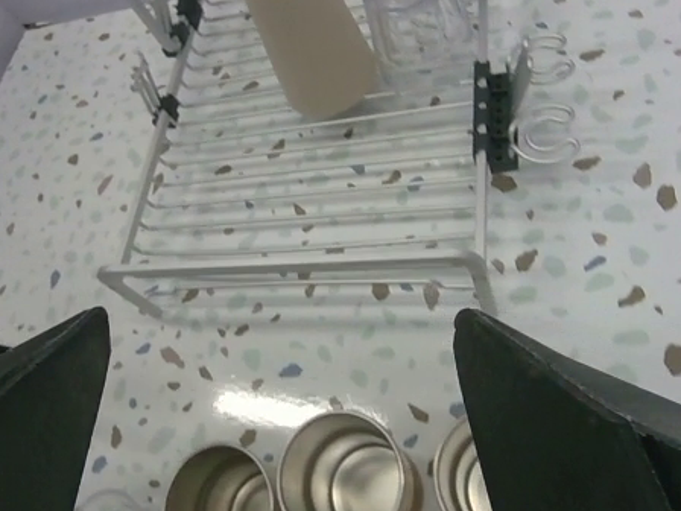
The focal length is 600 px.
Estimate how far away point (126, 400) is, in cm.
52.5
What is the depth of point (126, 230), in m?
0.520
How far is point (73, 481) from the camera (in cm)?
12.6
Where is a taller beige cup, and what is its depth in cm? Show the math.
Position in the image: (323, 60)
Edge pixels: (264, 47), (346, 6)
Size in the image = sqrt((346 - 264)^2 + (47 - 6)^2) = 92 px
Real size: about 7.2 cm
Depth = focal length * real size / size in the image = 600 * 7.2 / 92 = 47.0 cm
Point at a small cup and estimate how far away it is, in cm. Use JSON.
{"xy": [350, 490], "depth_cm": 41.8}
